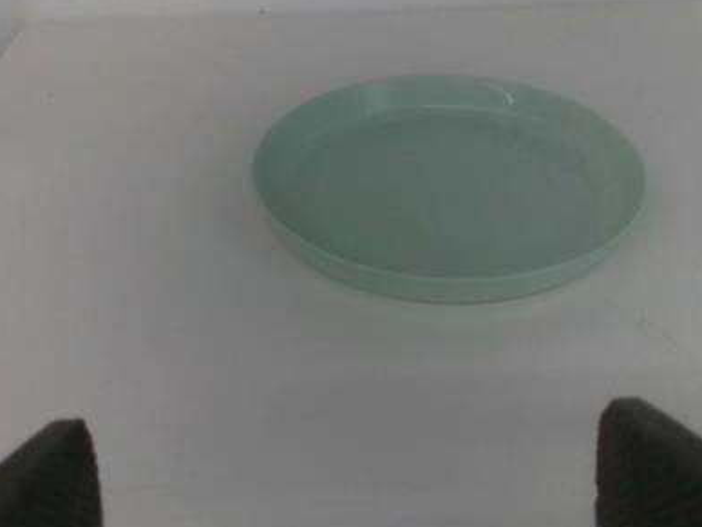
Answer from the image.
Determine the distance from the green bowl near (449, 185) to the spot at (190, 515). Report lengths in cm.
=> The distance is about 21.8 cm.
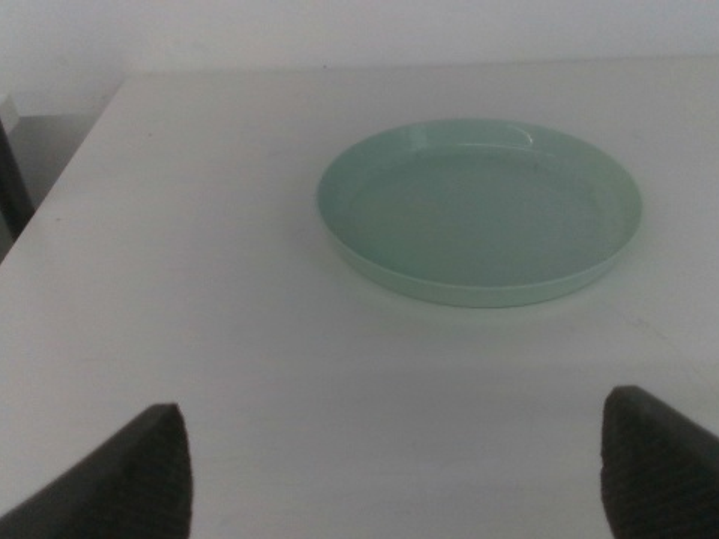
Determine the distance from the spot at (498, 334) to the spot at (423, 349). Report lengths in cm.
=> The distance is about 3.8 cm.
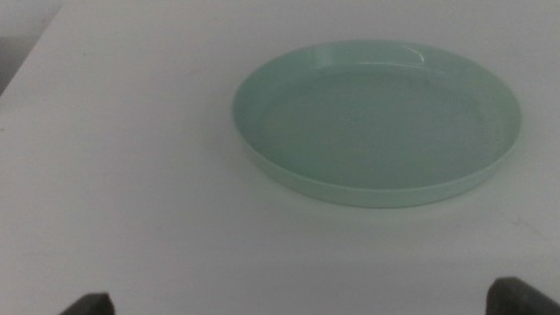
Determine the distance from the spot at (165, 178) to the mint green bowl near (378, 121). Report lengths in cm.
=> The distance is about 14.9 cm.
